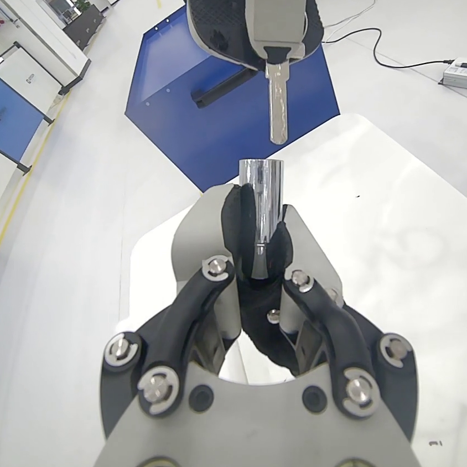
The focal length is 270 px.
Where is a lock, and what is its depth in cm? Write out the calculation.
Position in the image: (260, 203)
Edges: (260, 159), (260, 279)
Apparent span = 279 − 159 = 120 px
Actual span ≈ 4.9 cm
Depth = focal length × actual span / apparent span = 270 × 4.9 / 120 = 11.0 cm
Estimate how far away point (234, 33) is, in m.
0.109
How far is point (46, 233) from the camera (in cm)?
224.8
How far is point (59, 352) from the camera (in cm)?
140.8
